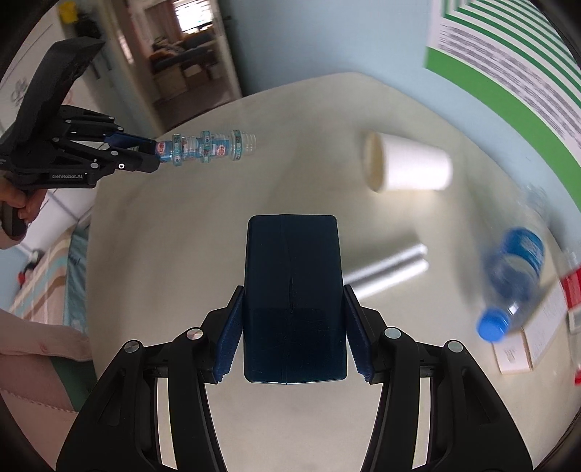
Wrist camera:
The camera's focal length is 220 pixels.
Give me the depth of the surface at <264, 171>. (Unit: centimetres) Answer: 28.4 cm
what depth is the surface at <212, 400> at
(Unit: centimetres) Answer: 15.2 cm
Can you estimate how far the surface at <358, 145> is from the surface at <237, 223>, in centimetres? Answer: 18.7 cm
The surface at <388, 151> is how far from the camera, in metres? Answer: 0.184 m
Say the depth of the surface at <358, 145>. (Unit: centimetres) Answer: 27.0 cm
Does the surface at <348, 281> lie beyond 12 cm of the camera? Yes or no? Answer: yes
